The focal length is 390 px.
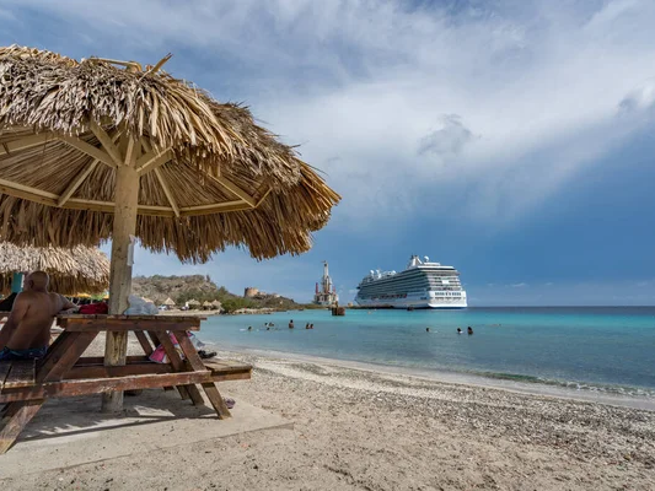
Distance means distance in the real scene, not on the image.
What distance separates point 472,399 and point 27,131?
22.2ft

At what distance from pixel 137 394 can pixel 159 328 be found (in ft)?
5.28

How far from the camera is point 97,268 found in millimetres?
9747

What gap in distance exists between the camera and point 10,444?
7.79 feet

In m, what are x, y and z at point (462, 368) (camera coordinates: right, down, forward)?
(4.04, 3.69, 11.77)

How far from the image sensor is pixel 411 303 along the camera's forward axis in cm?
7425

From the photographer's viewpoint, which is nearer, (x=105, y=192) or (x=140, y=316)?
(x=140, y=316)

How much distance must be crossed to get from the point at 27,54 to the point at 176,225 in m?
2.69

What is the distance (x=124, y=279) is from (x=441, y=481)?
2.86 meters

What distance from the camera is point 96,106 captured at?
248 cm

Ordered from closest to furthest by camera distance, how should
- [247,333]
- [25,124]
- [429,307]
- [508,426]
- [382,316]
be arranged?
1. [25,124]
2. [508,426]
3. [247,333]
4. [382,316]
5. [429,307]

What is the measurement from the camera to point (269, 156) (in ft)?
10.5

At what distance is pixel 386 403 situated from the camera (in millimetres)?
5275

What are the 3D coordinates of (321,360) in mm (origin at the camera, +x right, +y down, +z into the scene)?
(-211, 3811, 12991)

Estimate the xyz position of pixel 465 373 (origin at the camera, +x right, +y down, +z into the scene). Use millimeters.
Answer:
(3769, 3521, 10787)

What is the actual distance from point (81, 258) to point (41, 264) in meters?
1.01

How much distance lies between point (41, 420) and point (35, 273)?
1130mm

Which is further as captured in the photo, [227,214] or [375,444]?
[227,214]

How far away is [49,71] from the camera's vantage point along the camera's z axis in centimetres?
258

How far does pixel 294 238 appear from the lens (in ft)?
15.9

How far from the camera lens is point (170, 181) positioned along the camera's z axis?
438 centimetres

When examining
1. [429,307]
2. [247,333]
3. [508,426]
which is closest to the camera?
[508,426]

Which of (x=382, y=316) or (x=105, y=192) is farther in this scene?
(x=382, y=316)
